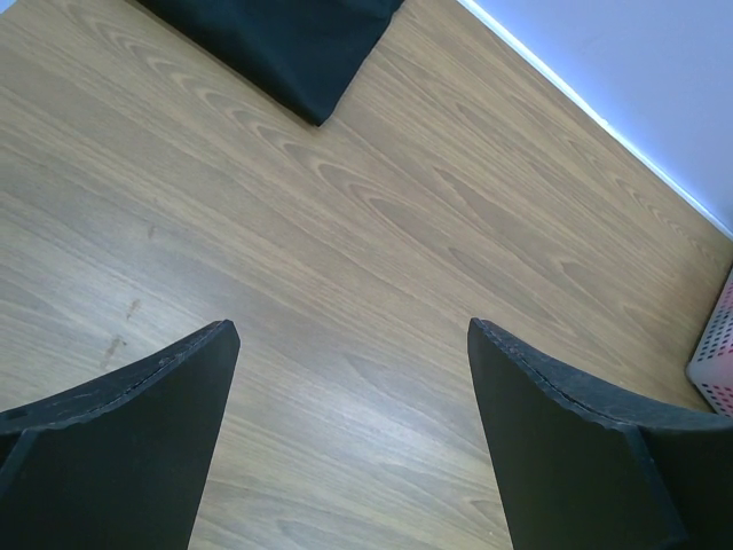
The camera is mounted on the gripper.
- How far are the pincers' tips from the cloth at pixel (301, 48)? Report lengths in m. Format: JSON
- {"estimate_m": 0.339}
